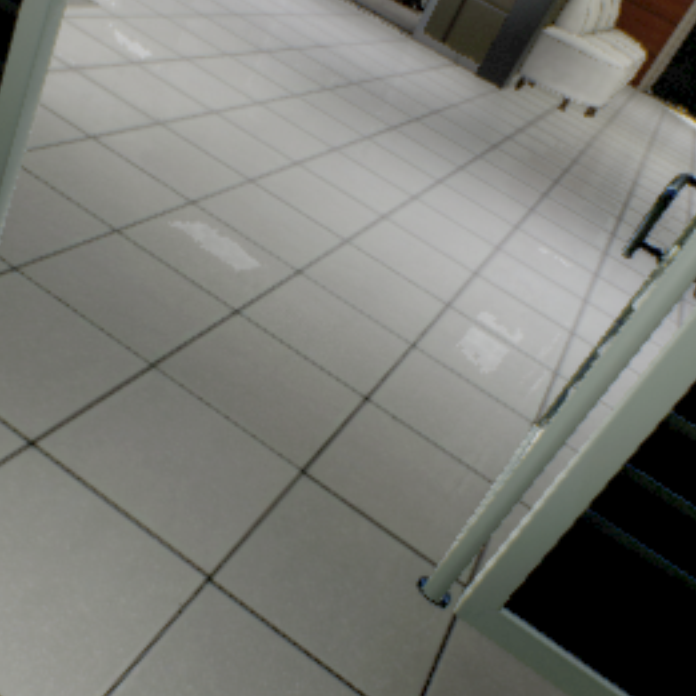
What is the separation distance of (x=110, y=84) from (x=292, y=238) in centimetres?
126

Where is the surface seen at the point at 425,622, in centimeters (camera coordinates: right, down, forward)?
(17, 63, 200)

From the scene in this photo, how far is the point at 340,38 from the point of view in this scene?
274 inches

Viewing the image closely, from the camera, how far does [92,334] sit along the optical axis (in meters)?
2.27

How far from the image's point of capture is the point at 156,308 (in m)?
2.53

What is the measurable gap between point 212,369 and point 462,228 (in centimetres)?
234

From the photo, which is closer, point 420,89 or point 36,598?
point 36,598

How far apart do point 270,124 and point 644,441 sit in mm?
3110

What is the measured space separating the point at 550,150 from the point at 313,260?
4.26 m

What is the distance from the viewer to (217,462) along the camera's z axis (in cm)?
210

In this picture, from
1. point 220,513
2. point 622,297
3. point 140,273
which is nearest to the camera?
point 220,513

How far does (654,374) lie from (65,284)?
1.59 metres

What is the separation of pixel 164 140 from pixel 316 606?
2371 millimetres

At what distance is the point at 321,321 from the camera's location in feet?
9.63

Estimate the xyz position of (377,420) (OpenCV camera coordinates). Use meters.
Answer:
(0.08, 0.22, 2.60)

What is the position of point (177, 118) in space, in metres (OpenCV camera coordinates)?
(-0.80, -1.06, 3.87)

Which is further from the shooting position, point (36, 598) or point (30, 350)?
point (30, 350)

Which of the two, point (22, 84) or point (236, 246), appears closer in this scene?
point (22, 84)

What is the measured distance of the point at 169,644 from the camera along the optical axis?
5.30 feet

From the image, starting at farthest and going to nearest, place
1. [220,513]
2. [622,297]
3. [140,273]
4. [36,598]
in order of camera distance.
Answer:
[622,297] → [140,273] → [220,513] → [36,598]

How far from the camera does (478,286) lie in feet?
12.7

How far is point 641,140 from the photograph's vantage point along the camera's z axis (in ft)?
31.5

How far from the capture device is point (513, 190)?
18.0 feet
